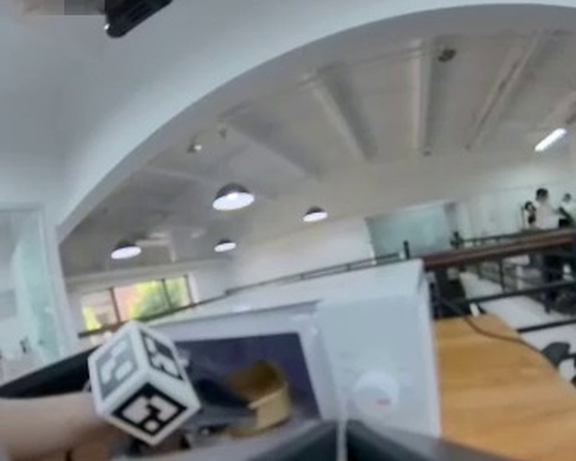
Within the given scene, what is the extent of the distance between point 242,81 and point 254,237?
17.412 ft

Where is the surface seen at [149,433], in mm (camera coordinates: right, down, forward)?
(-137, 171, 177)

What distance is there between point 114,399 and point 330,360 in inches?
7.35

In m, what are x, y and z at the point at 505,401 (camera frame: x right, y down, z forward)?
(0.354, 0.265, 0.256)

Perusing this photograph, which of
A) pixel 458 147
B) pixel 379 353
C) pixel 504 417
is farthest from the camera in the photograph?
pixel 458 147

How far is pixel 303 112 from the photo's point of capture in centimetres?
432.0

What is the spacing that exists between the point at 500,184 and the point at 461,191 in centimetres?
88.4

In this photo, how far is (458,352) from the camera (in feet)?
1.604

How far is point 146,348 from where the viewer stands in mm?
205

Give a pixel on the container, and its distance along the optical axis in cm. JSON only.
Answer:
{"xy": [262, 395], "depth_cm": 31.0}

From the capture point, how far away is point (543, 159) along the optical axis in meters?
3.934

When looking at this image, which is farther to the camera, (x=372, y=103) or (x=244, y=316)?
(x=372, y=103)

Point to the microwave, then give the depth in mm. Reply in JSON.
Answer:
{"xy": [362, 348], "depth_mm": 183}

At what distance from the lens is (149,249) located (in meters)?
5.986

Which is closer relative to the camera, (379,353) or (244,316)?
(379,353)

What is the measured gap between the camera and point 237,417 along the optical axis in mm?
262

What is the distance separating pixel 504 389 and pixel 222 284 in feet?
22.380

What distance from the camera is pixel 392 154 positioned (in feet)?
18.169

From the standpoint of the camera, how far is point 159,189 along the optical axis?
530.4 centimetres
